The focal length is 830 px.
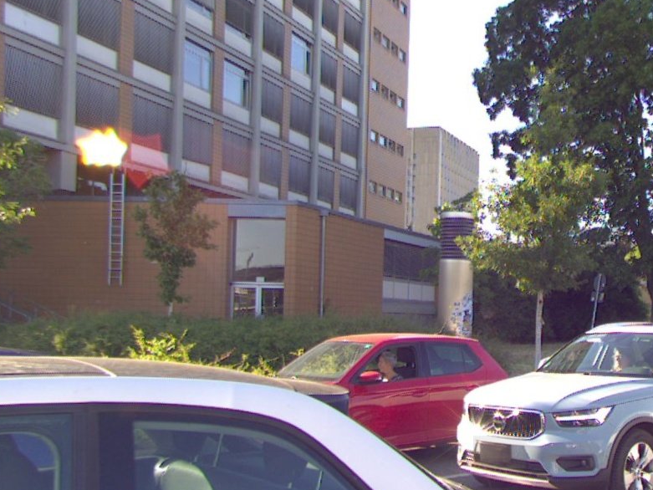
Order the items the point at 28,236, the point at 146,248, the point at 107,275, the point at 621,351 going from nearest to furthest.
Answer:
the point at 621,351, the point at 146,248, the point at 28,236, the point at 107,275

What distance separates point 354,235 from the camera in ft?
102

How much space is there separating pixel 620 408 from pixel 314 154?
157 feet

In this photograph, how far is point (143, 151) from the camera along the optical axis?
40309 mm

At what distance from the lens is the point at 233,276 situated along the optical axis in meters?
29.3

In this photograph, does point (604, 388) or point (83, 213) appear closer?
point (604, 388)

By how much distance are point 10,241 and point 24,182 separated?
180 centimetres

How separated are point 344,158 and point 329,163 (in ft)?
8.46

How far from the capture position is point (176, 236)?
22210mm

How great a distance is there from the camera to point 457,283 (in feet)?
72.4

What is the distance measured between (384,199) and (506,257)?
160ft

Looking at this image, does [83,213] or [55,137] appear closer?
[83,213]

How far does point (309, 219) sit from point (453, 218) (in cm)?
736

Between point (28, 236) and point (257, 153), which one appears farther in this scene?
point (257, 153)

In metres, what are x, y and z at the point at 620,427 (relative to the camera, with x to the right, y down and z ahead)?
(2.43, 1.44, 6.51)

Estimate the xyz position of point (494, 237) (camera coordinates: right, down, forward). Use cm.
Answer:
(328, -16, 1597)

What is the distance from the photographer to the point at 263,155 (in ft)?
161

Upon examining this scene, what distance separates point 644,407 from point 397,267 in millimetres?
28035

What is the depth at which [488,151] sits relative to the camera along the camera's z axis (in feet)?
49.1

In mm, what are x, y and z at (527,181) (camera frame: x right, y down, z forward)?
(3725, -1156, 15140)

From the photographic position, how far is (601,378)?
23.1 feet

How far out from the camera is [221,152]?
45.4 meters

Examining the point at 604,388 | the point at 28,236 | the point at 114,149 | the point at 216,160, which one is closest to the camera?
the point at 604,388
